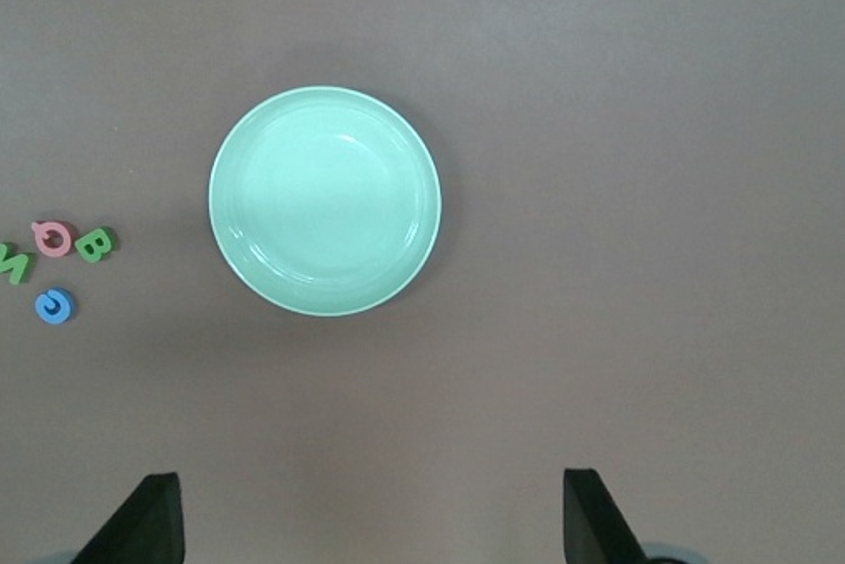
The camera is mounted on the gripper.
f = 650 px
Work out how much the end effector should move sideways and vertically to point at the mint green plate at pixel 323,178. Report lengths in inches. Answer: 2.6 inches to the left and 2.9 inches up
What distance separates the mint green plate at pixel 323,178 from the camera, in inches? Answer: About 22.4 inches
